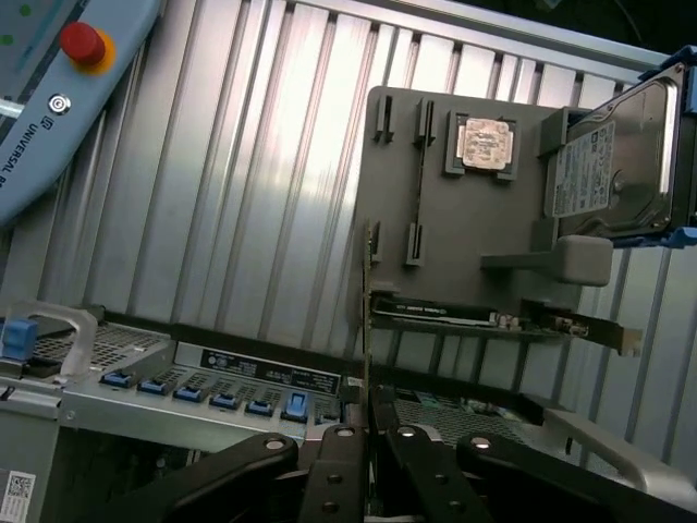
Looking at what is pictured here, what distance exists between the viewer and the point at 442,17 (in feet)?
1.311

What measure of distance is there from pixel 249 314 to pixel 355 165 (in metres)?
0.165

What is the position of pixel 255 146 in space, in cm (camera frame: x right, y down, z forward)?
(-8.3, -10.9, 38.8)

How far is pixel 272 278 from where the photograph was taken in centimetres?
38.6

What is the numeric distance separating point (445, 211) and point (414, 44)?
0.533ft

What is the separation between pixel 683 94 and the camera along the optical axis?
246 millimetres

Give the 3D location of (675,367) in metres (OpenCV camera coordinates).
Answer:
(0.316, 0.097, 0.408)

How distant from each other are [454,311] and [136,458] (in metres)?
0.264

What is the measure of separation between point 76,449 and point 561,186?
1.287 feet

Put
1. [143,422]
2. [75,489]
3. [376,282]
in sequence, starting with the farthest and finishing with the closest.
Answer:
1. [376,282]
2. [75,489]
3. [143,422]

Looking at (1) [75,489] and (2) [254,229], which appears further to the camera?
(2) [254,229]

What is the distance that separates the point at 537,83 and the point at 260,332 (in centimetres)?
34.8

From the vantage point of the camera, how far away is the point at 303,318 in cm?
38.6

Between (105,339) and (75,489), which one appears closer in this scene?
(75,489)

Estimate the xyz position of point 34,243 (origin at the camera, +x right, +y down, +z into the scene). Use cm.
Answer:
(-27.3, -2.0, 37.1)

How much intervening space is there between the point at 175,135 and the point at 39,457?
27.3cm

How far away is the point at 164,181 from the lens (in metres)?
0.383

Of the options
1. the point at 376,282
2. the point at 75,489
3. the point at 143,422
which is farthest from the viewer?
the point at 376,282

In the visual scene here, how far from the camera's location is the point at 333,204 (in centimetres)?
39.0

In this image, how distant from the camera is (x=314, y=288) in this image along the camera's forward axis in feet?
1.270

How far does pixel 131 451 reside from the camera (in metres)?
0.320

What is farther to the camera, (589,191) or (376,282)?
(376,282)

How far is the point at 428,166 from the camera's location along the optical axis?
38.6cm
